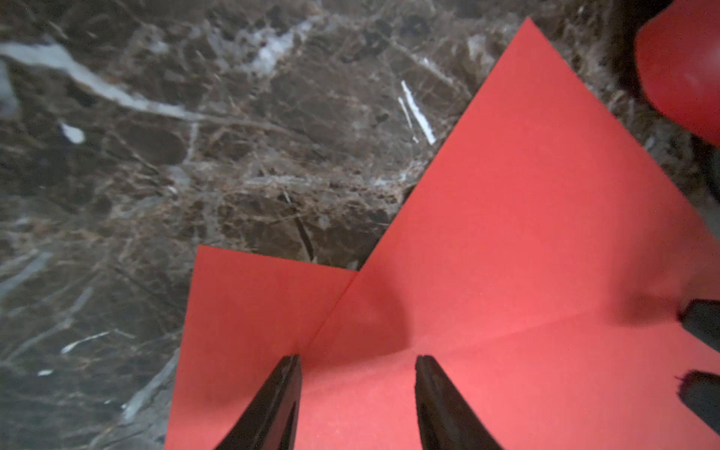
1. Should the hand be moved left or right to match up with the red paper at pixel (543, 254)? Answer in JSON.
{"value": "right"}
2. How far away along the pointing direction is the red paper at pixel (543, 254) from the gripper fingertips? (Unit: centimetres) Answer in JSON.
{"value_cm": 3.4}
